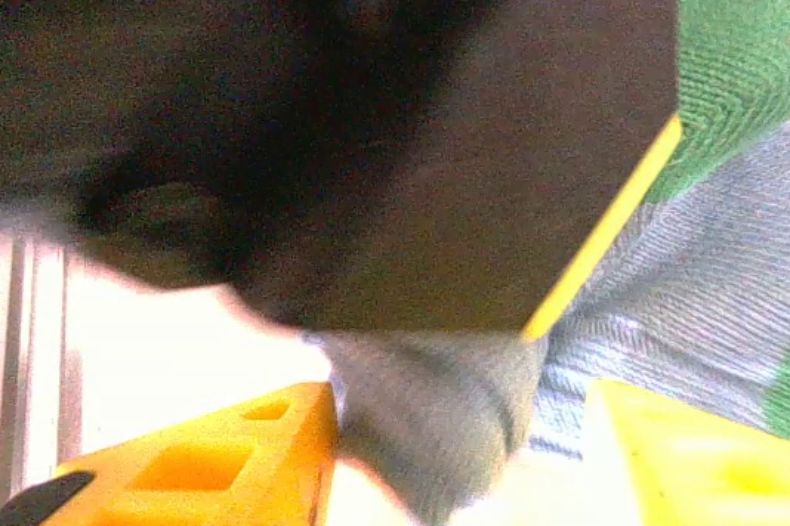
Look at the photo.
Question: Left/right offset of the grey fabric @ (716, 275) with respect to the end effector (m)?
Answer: 0.050 m to the right

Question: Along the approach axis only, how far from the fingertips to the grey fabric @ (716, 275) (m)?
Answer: around 0.026 m

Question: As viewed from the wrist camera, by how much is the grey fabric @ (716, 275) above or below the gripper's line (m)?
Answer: 0.009 m up

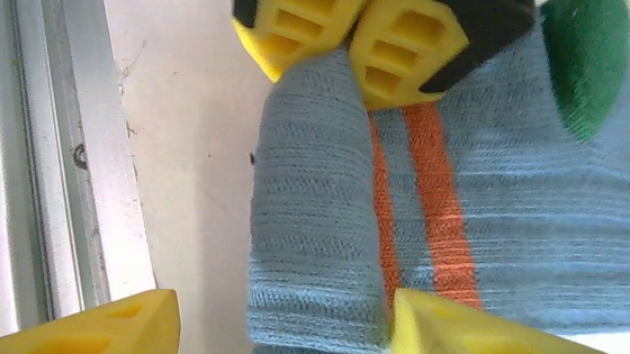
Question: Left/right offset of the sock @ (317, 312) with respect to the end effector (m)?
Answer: 0.007 m to the right

